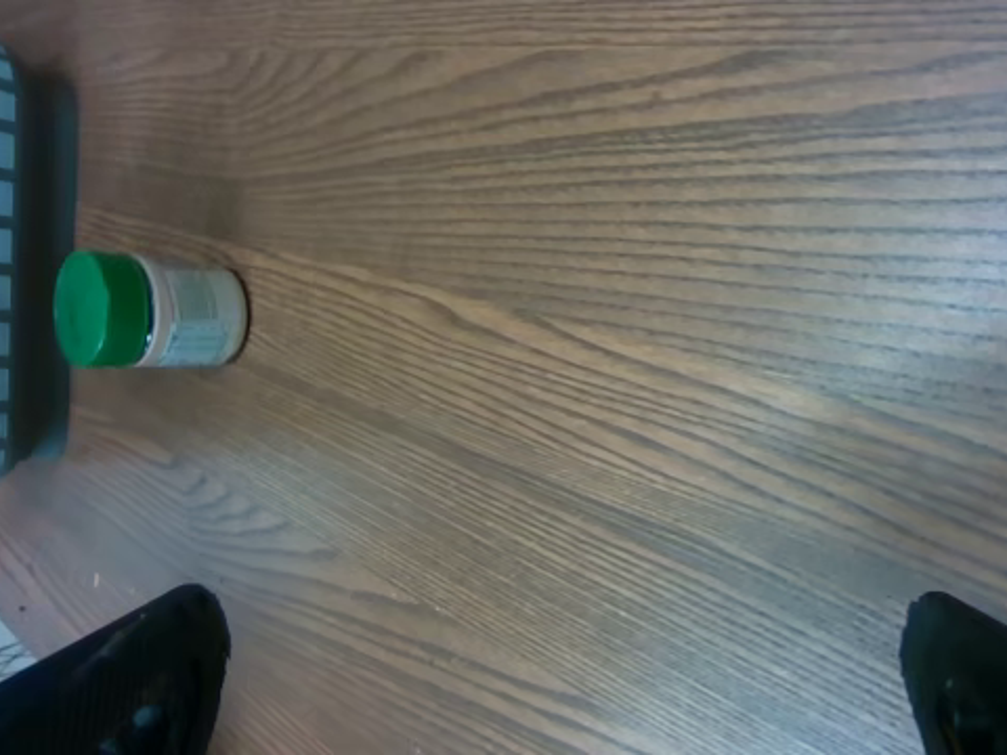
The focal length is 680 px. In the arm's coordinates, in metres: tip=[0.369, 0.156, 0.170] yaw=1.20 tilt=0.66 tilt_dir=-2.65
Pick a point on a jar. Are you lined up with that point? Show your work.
Jar: at (150, 313)
Where the gripper would land if lowered straight down: (831, 462)
Gap right in the image ≈ -0.352 m
Gap up in the image ≈ 0.063 m
Image right, in the arm's axes = (cos(yaw), sin(yaw)) = (cos(1.20), sin(1.20)) = (0.362, 0.932)
Image up, in the arm's axes = (-sin(yaw), cos(yaw)) = (-0.932, 0.362)
Move = gap right × image right + gap up × image up = -0.352 × (0.362, 0.932) + 0.063 × (-0.932, 0.362) = (-0.186, -0.305) m
Goal = tip + move = (0.369, 0.156) + (-0.186, -0.305) = (0.183, -0.149) m
Length of the move = √((-0.186)² + (-0.305)²) = 0.357 m
Lined up (within 0.02 m)? 0.357 ≥ 0.02, so no
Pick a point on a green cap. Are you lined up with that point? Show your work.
Green cap: at (103, 290)
Where the gripper would land if lowered straight down: (831, 462)
Gap right in the image ≈ -0.360 m
Gap up in the image ≈ 0.075 m
Image right, in the arm's axes = (cos(yaw), sin(yaw)) = (cos(1.20), sin(1.20)) = (0.362, 0.932)
Image up, in the arm's axes = (-sin(yaw), cos(yaw)) = (-0.932, 0.362)
Move = gap right × image right + gap up × image up = -0.360 × (0.362, 0.932) + 0.075 × (-0.932, 0.362) = (-0.200, -0.308) m
Goal = tip + move = (0.369, 0.156) + (-0.200, -0.308) = (0.169, -0.152) m
Length of the move = √((-0.200)² + (-0.308)²) = 0.367 m
Lined up (within 0.02 m)? 0.367 ≥ 0.02, so no
